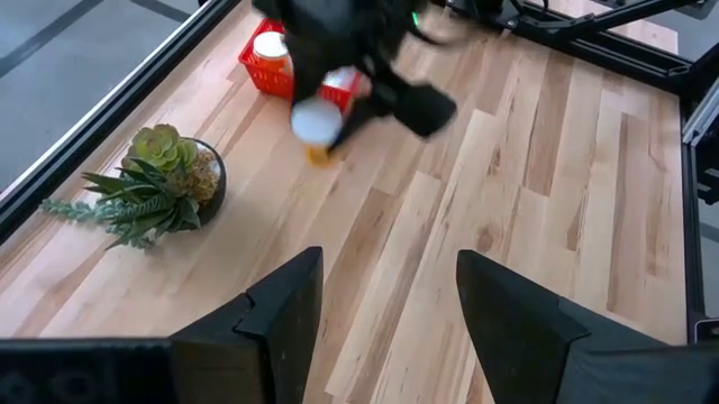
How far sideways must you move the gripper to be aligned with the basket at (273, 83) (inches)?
The lateral shift required before the jaws line up with the basket at (273, 83) is 5.0 in left.
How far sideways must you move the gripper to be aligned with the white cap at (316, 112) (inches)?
The lateral shift required before the jaws line up with the white cap at (316, 112) is 2.1 in left.
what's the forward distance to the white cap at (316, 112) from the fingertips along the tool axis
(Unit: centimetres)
The white cap at (316, 112) lies ahead of the gripper tips, along the gripper axis, by 24.4 cm.
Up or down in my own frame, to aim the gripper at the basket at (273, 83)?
For pointing at the basket at (273, 83), the required vertical shift in the gripper frame is up.
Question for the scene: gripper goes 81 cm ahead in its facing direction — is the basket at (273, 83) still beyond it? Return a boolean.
False
